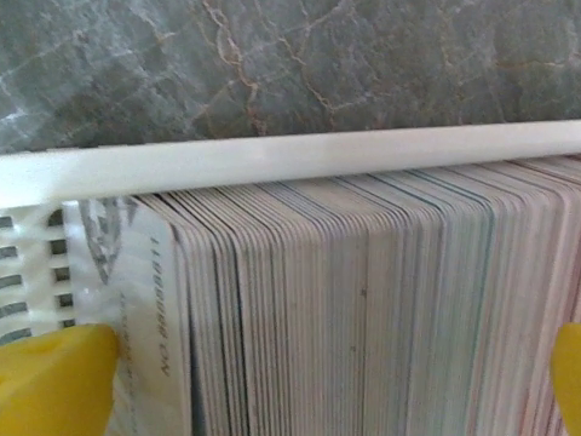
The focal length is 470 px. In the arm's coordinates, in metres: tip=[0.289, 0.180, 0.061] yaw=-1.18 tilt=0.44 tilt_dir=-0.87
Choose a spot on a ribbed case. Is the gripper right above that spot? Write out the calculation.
Ribbed case: at (306, 154)
Going straight down, the gripper lands at: (337, 346)
Error right in the image ≈ -0.003 m
Error up in the image ≈ 0.038 m
Image right, in the arm's axes = (cos(yaw), sin(yaw)) = (cos(-1.18), sin(-1.18)) = (0.381, -0.925)
Image up, in the arm's axes = (-sin(yaw), cos(yaw)) = (0.925, 0.381)
Move = error right × image right + error up × image up = -0.003 × (0.381, -0.925) + 0.038 × (0.925, 0.381) = (0.034, 0.017) m
Target = tip + move = (0.289, 0.180) + (0.034, 0.017) = (0.323, 0.197) m
Distance to move = √(0.034² + 0.017²) = 0.038 m
Lined up (within 0.02 m)? 0.038 ≥ 0.02, so no
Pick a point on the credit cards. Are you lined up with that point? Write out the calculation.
Credit cards: at (403, 293)
Going straight down, the gripper lands at: (337, 346)
Error right in the image ≈ 0.010 m
Error up in the image ≈ 0.016 m
Image right, in the arm's axes = (cos(yaw), sin(yaw)) = (cos(-1.18), sin(-1.18)) = (0.381, -0.925)
Image up, in the arm's axes = (-sin(yaw), cos(yaw)) = (0.925, 0.381)
Move = error right × image right + error up × image up = 0.010 × (0.381, -0.925) + 0.016 × (0.925, 0.381) = (0.019, -0.003) m
Target = tip + move = (0.289, 0.180) + (0.019, -0.003) = (0.308, 0.177) m
Distance to move = √(0.019² + (-0.003)²) = 0.019 m
Lined up (within 0.02 m)? 0.019 < 0.02, so yes
